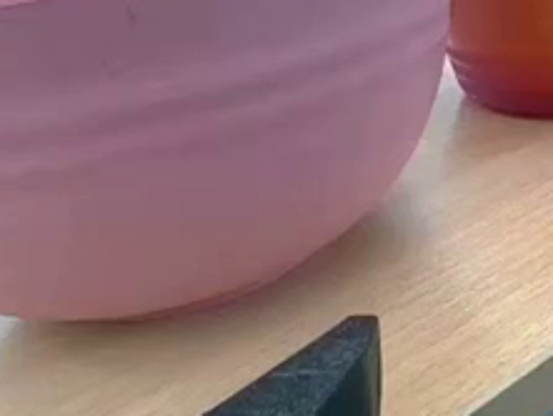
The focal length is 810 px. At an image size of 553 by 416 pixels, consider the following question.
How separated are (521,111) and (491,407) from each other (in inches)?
5.44

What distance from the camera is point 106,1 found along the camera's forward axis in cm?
11.6

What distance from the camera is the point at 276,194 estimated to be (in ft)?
0.473

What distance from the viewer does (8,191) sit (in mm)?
132

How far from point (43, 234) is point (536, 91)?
153mm

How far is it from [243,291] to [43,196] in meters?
0.056

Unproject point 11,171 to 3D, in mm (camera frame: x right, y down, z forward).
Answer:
(-37, -5, 130)

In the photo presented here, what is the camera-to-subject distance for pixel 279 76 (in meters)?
0.130

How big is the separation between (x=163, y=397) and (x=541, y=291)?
7.1 centimetres

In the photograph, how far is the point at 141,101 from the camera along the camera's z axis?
0.125 metres

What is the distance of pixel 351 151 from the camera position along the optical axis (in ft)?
0.491

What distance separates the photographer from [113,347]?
0.168m

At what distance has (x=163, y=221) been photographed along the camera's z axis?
0.456 feet

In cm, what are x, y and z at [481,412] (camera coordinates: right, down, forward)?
(3.2, 3.2, 12.5)

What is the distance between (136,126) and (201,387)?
48 mm

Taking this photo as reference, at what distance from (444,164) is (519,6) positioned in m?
0.051

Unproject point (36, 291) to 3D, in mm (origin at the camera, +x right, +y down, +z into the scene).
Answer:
(-40, 14, 152)

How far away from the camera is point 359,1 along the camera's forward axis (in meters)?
0.132
